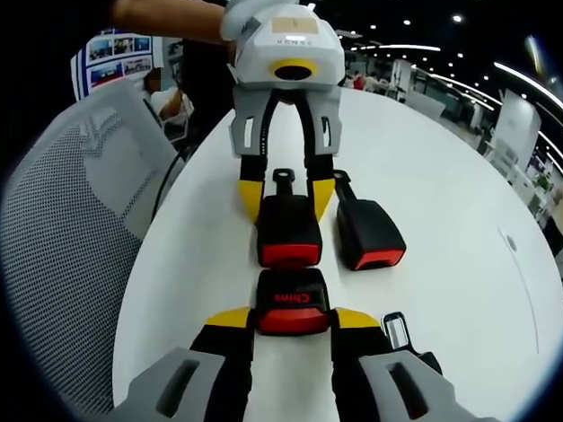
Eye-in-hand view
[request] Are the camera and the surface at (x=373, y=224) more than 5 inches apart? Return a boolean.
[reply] True
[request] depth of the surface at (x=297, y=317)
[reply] 4.0 inches.
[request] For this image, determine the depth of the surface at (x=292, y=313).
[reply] 4.0 inches.
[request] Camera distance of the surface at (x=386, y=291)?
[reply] 5.5 inches.
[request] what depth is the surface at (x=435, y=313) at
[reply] 4.5 inches.
